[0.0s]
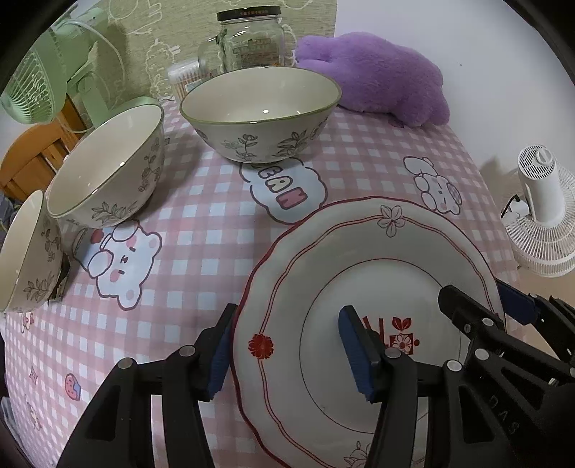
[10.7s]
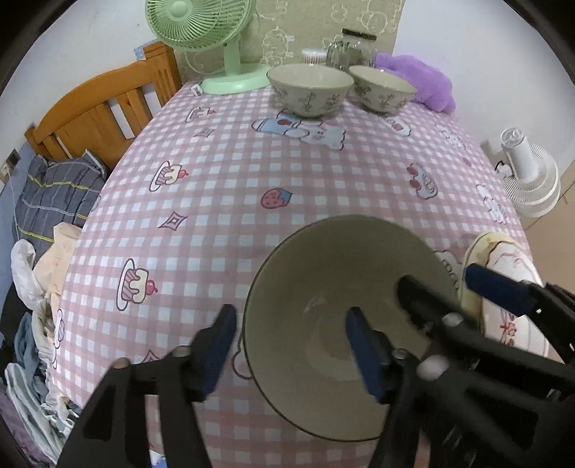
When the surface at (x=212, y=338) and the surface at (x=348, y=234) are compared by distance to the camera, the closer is the surface at (x=212, y=338).
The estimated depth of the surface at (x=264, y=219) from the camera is 21.2 cm.
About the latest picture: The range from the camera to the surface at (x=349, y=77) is 24.7 cm.
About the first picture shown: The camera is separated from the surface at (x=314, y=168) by 18.7 cm.
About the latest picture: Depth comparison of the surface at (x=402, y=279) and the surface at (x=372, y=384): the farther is the surface at (x=402, y=279).
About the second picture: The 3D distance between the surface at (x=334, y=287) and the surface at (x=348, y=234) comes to 3.8 cm.
